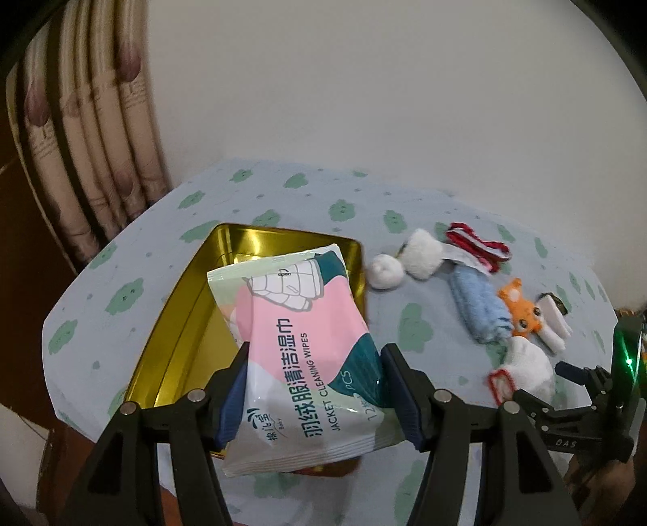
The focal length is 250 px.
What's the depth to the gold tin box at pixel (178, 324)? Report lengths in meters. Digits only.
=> 0.202
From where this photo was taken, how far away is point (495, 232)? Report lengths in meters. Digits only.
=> 0.417
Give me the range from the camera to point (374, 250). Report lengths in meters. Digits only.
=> 0.344
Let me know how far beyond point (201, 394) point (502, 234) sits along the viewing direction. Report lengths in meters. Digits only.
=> 0.345
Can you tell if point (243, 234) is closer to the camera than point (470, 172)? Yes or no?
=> Yes.
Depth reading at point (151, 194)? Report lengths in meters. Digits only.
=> 0.624
